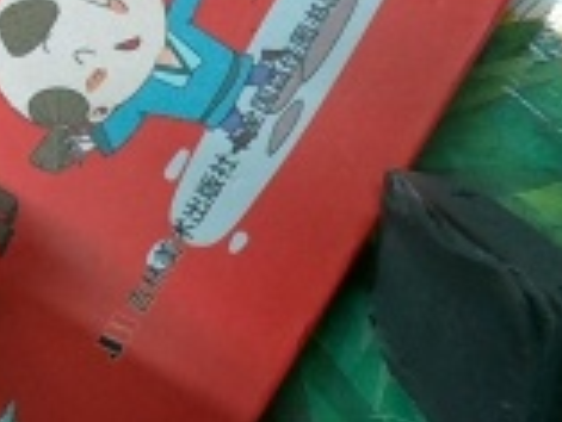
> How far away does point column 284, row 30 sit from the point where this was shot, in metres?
~0.099 m
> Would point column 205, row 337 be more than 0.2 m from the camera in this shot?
no
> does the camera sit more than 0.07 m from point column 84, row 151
yes
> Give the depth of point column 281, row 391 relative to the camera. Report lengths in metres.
~0.096 m
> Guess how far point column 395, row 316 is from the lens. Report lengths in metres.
~0.091 m
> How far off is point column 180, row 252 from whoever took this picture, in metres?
~0.094 m
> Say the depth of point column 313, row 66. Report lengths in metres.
~0.098 m
